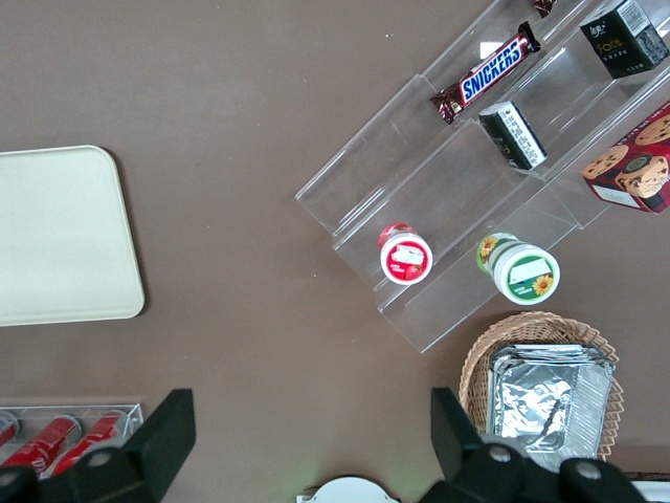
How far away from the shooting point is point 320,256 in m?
0.61

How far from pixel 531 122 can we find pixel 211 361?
0.59 metres

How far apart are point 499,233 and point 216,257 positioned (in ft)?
1.30

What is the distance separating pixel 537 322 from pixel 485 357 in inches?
3.68

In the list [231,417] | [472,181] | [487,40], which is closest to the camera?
[487,40]

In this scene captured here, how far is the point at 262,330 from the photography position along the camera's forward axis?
2.129 feet

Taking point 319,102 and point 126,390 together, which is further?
point 126,390

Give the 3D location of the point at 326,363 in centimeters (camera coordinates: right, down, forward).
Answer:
(-2.4, 18.3, 66.1)

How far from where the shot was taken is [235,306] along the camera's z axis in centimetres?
63.9

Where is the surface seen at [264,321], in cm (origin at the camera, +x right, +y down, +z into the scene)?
(-12.0, 11.3, 64.4)

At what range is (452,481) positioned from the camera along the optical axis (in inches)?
3.59

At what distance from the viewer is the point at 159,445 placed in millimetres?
116

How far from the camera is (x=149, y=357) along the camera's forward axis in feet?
2.19

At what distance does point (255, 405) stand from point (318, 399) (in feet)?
0.34

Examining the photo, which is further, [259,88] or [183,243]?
[183,243]

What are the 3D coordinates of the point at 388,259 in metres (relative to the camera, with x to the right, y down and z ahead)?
(0.046, 0.011, 0.400)

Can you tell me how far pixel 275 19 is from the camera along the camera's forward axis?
53.0 cm

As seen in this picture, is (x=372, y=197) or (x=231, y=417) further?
(x=231, y=417)

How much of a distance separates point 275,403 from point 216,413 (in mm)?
102

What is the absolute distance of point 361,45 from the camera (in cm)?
53.7

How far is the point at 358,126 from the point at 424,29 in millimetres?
143

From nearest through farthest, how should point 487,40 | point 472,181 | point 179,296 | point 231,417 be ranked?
point 487,40, point 472,181, point 179,296, point 231,417

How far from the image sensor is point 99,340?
66.2 centimetres
